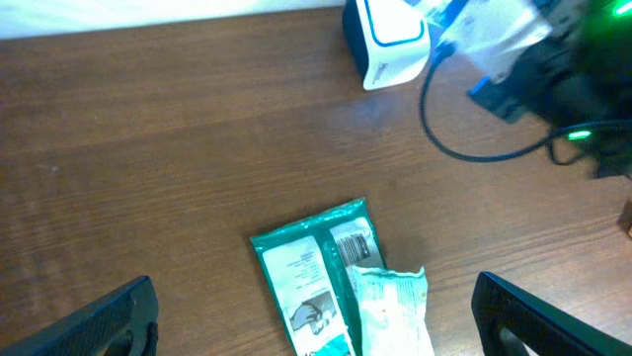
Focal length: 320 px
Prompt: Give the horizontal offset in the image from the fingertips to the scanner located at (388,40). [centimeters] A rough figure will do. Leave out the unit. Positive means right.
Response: 9

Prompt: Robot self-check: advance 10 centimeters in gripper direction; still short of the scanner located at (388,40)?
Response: Yes

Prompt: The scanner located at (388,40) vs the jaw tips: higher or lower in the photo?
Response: Higher

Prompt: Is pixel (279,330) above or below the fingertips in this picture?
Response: Below

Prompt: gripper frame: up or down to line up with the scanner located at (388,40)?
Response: up

